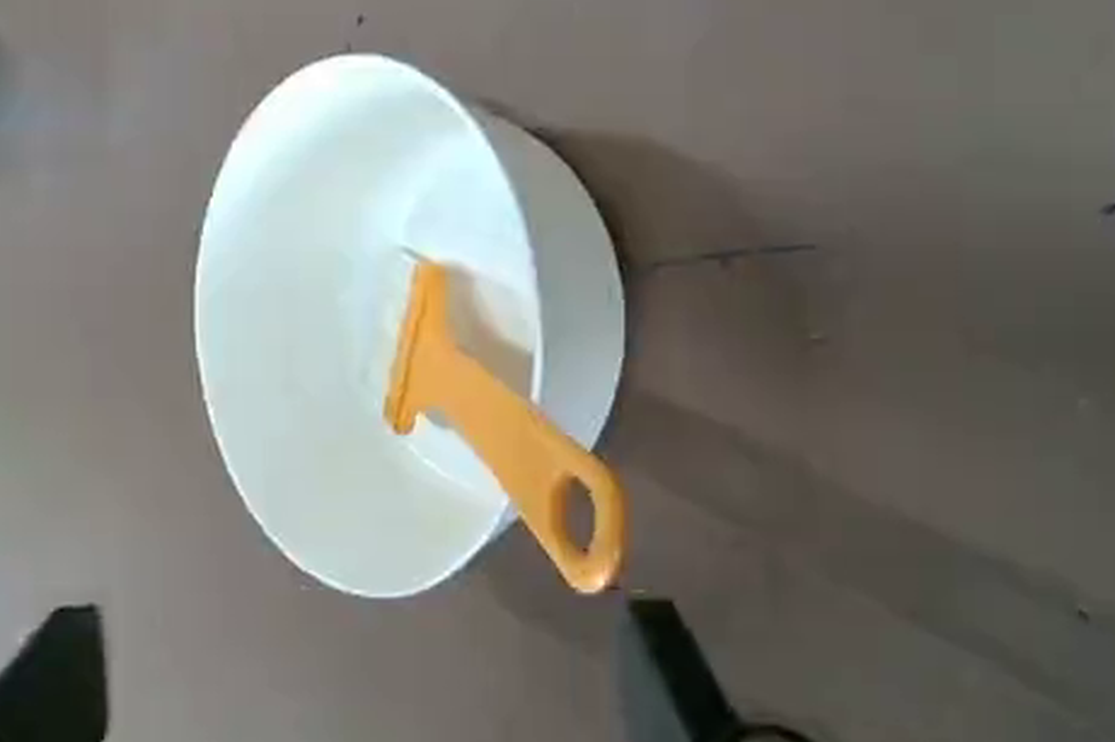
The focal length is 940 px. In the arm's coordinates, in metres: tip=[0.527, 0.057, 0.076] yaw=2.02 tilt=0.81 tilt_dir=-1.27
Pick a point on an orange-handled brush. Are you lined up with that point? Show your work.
Orange-handled brush: pixel (487, 419)
Spot straight below the gripper: (632, 524)
Offset right in the picture ~ -0.002 m
Offset up in the picture ~ 0.029 m
Picture right, in the arm's axes = (cos(yaw), sin(yaw)) = (cos(2.02), sin(2.02)) = (-0.434, 0.901)
Picture up, in the arm's axes = (-sin(yaw), cos(yaw)) = (-0.901, -0.434)
Move = offset right * picture right + offset up * picture up = -0.002 * (-0.434, 0.901) + 0.029 * (-0.901, -0.434) = (-0.025, -0.014) m
Goal = tip + move = (0.527, 0.057) + (-0.025, -0.014) = (0.502, 0.043) m
Length of the move = sqrt((-0.025)**2 + (-0.014)**2) = 0.029 m
Lined up (within 0.02 m)? 0.029 >= 0.02, so no
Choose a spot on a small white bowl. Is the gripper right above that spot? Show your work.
Small white bowl: pixel (303, 281)
Spot straight below the gripper: (632, 524)
Offset right in the picture ~ -0.088 m
Offset up in the picture ~ 0.055 m
Picture right, in the arm's axes = (cos(yaw), sin(yaw)) = (cos(2.02), sin(2.02)) = (-0.434, 0.901)
Picture up, in the arm's axes = (-sin(yaw), cos(yaw)) = (-0.901, -0.434)
Move = offset right * picture right + offset up * picture up = -0.088 * (-0.434, 0.901) + 0.055 * (-0.901, -0.434) = (-0.011, -0.103) m
Goal = tip + move = (0.527, 0.057) + (-0.011, -0.103) = (0.516, -0.046) m
Length of the move = sqrt((-0.011)**2 + (-0.103)**2) = 0.104 m
Lined up (within 0.02 m)? 0.104 >= 0.02, so no
